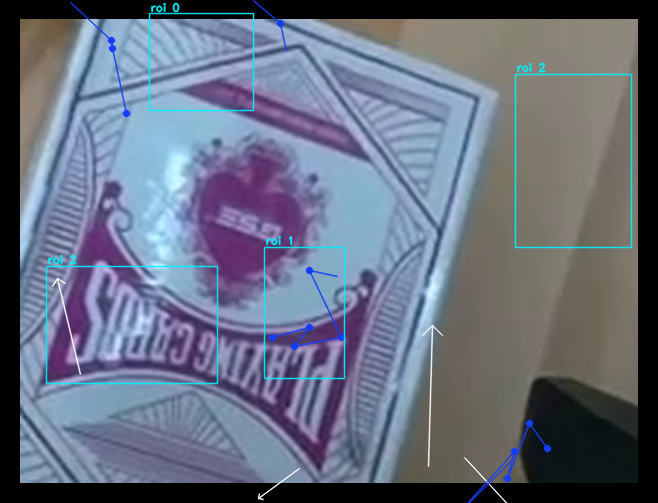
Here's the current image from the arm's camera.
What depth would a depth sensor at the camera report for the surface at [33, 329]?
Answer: 12.6cm
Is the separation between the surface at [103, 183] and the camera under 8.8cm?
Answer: No
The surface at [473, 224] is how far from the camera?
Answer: 17.4cm
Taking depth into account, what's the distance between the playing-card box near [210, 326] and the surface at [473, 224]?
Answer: 5.8cm
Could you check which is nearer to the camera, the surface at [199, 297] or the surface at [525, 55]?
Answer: The surface at [199, 297]
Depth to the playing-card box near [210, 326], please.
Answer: 13.5cm
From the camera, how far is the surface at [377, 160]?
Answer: 14.6cm
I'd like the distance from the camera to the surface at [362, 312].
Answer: 14.4cm
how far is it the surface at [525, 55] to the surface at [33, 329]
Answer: 10.3cm
